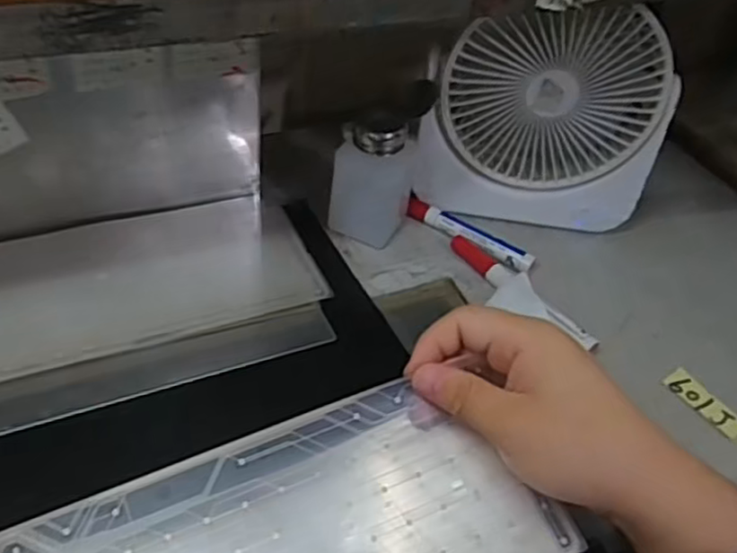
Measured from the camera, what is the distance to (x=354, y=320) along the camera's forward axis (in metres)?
0.491

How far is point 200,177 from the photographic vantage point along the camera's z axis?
1.756 feet

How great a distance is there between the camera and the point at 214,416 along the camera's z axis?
468 mm

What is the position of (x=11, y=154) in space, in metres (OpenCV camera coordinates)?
(-0.247, -0.084, 0.459)

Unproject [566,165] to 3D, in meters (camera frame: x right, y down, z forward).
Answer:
(0.162, -0.091, 0.553)

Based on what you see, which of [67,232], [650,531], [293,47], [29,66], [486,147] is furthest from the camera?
[293,47]

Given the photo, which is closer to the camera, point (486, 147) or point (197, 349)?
point (197, 349)

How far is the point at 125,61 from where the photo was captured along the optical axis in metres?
0.447

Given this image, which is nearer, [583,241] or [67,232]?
[67,232]

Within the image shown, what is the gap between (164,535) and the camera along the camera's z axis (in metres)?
0.310

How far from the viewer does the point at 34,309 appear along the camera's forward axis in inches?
17.65

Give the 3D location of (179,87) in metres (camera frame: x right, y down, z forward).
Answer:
(-0.136, -0.135, 0.477)

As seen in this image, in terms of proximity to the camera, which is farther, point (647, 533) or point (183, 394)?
point (183, 394)

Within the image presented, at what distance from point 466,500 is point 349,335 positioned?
0.175 metres

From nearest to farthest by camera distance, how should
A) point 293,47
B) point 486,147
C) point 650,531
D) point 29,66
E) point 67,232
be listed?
point 650,531 → point 29,66 → point 67,232 → point 486,147 → point 293,47

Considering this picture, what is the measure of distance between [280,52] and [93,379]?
0.388 meters

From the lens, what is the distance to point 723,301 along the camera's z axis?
0.544 metres

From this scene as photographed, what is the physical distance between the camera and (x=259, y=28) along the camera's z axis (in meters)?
0.321

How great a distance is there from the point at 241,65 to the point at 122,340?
8.42 inches

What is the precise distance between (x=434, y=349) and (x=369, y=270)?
199mm

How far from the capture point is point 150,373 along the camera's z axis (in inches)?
16.73

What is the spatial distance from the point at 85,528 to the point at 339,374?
0.210 metres

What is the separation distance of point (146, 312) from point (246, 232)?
4.31 inches
